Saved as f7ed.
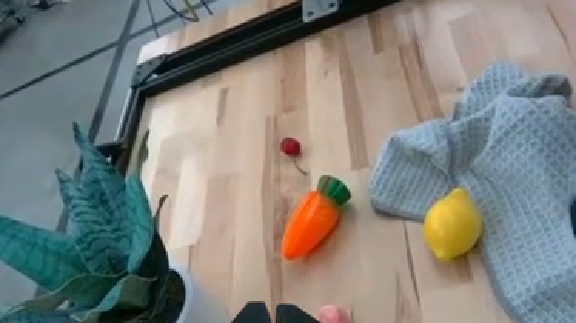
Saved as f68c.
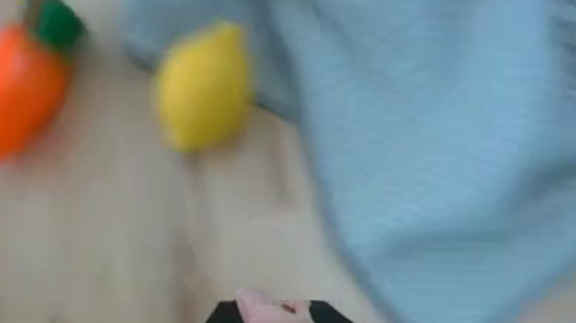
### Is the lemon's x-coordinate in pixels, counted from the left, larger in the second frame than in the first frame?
no

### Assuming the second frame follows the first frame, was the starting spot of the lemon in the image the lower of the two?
yes

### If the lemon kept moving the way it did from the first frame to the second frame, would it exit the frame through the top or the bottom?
the top

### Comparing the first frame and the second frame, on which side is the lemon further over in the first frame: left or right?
right

